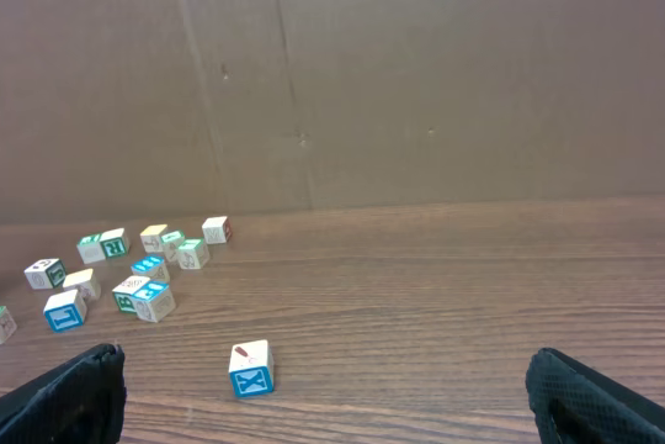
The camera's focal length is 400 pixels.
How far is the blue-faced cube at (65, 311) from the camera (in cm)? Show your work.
True span ≈ 4.0 cm
Edge pixels: (60, 294), (70, 328)
Span in the image = √((70 - 60)² + (328 - 294)²) = 35 px
Depth = focal length × true span / span in the image = 400 × 4.0 / 35 = 45.7 cm
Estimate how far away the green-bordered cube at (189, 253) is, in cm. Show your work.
True span ≈ 3.9 cm
Edge pixels: (177, 253), (208, 253)
Span in the image = 208 - 177 = 31 px
Depth = focal length × true span / span in the image = 400 × 3.9 / 31 = 50.3 cm
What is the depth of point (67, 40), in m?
0.613
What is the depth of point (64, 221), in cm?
77.9
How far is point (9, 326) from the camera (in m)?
0.441
